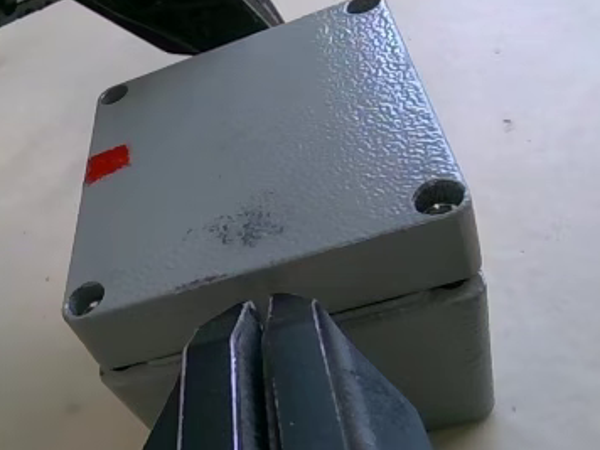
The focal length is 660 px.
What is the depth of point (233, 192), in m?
0.116
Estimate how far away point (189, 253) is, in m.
0.109
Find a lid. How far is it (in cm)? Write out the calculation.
Pixel: (270, 171)
Edges: (78, 223), (441, 131)
Apparent span = sqrt((441 - 78)**2 + (223 - 131)**2) = 374 px
True span ~ 6.7 cm
Distance = focal length * true span / apparent span = 660 * 6.7 / 374 = 11.8 cm
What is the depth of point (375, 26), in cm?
13.3
